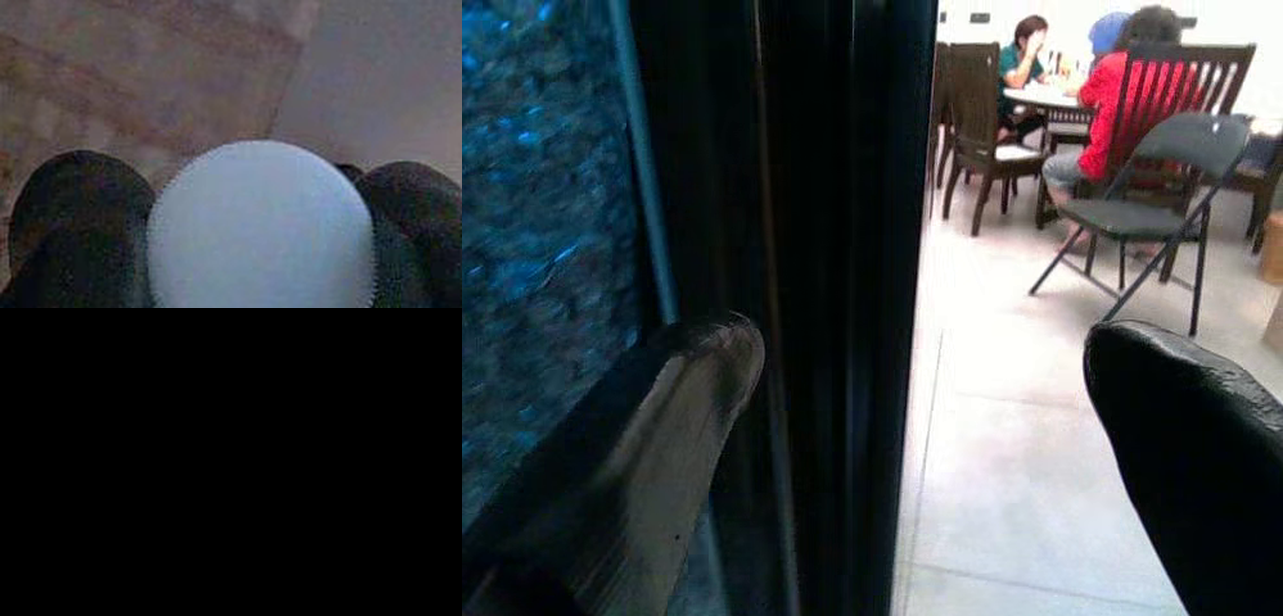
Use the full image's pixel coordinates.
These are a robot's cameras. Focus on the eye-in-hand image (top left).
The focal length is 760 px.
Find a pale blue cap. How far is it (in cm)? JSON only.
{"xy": [260, 262], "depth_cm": 8.7}
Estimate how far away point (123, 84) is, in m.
0.70
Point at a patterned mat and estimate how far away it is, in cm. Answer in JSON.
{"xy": [26, 88], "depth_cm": 70.3}
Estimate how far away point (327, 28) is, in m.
0.68
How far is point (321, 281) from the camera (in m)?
0.09
